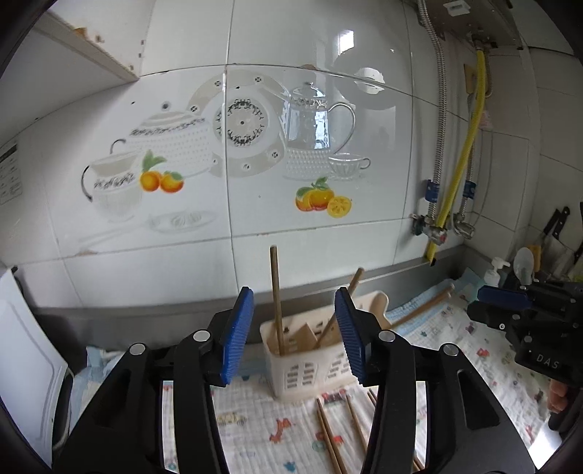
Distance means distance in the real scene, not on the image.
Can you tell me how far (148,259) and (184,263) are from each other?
6.0 centimetres

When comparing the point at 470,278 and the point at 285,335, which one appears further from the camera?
the point at 470,278

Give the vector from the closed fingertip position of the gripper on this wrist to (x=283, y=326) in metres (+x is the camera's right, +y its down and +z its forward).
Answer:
(-0.014, 0.086, 0.153)

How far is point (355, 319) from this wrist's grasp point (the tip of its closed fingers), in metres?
0.048

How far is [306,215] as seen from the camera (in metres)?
0.351

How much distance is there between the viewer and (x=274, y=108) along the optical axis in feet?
0.890

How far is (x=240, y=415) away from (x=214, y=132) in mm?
411

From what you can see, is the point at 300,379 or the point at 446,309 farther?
the point at 446,309

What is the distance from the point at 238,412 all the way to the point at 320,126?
451mm

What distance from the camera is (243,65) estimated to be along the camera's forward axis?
9.17 inches

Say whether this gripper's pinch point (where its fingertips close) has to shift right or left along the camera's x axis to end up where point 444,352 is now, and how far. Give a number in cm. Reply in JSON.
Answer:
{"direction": "right", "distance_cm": 5.7}

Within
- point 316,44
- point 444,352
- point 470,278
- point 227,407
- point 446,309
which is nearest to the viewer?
point 444,352

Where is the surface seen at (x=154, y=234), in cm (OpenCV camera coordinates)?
(-20.4, -0.1, 28.3)

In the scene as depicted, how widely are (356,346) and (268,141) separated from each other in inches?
10.93

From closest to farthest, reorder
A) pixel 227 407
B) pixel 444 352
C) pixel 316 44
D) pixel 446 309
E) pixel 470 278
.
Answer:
pixel 444 352 < pixel 316 44 < pixel 227 407 < pixel 446 309 < pixel 470 278

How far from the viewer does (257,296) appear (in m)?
0.371

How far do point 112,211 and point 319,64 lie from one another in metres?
0.373

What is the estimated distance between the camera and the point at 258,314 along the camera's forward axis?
36.4 cm

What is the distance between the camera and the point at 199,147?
261 millimetres

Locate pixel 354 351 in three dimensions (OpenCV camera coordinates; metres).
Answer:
(0.024, 0.047, 0.080)

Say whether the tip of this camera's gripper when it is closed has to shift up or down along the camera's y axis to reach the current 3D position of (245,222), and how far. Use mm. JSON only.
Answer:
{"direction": "up", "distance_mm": 54}

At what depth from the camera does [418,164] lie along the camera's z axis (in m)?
0.384

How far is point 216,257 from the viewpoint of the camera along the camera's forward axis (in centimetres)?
32.9

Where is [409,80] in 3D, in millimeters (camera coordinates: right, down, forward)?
(219, -294, 307)

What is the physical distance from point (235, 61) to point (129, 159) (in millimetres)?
194

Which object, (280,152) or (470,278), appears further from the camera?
(470,278)

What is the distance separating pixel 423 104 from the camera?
0.335 m
